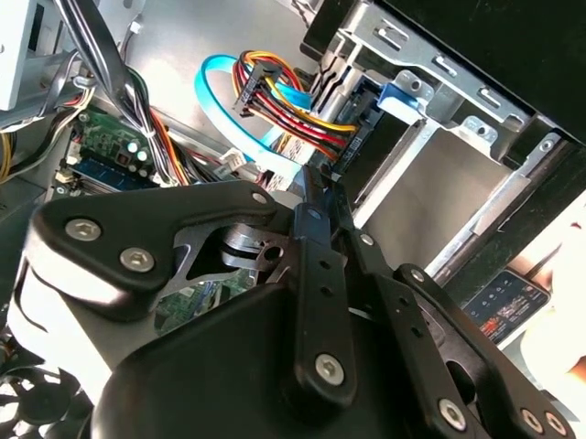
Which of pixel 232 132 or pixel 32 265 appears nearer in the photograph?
pixel 32 265

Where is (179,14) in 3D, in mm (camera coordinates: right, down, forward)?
(-84, -152, 269)

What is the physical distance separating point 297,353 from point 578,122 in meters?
0.140

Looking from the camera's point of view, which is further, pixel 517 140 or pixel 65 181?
pixel 65 181

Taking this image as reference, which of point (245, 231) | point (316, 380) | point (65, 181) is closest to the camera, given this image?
point (316, 380)

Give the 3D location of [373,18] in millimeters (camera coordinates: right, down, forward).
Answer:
(28, -68, 122)

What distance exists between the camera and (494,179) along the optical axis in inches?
7.13

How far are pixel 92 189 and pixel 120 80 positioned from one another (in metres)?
0.144

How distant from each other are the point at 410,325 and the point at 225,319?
0.144 feet

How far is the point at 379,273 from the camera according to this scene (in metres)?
0.111

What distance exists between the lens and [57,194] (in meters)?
0.319

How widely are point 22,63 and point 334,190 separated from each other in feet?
0.428

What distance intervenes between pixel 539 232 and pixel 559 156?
0.110ft

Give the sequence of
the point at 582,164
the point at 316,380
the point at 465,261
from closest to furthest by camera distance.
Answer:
the point at 316,380, the point at 582,164, the point at 465,261

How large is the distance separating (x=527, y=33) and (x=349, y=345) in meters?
0.120

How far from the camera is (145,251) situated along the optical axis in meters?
0.075

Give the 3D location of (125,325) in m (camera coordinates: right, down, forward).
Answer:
(-0.032, 0.021, 0.070)

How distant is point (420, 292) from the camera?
0.111 meters

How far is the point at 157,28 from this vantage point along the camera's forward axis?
0.897ft

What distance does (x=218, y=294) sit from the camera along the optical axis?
1.076 feet

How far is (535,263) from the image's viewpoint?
14.89 inches

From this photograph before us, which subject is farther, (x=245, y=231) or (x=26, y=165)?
(x=26, y=165)

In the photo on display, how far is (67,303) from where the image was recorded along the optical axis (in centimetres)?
6.8
